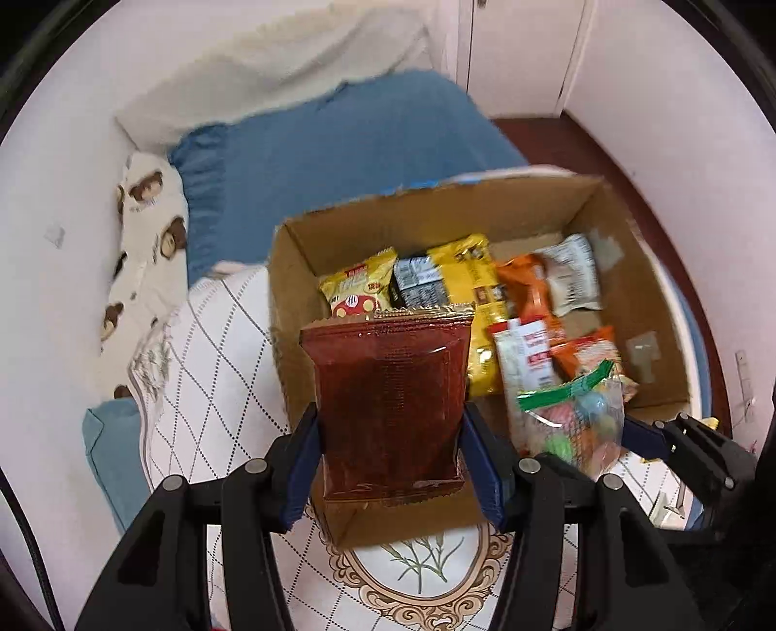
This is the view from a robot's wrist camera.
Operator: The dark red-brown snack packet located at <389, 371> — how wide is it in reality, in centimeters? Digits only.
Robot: 5
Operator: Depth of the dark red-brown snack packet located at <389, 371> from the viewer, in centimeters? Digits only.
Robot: 10
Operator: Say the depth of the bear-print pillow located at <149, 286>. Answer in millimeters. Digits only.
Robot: 718
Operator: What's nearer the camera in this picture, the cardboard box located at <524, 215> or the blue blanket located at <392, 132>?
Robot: cardboard box
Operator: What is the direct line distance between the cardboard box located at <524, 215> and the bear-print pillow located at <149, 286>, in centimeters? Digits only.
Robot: 102
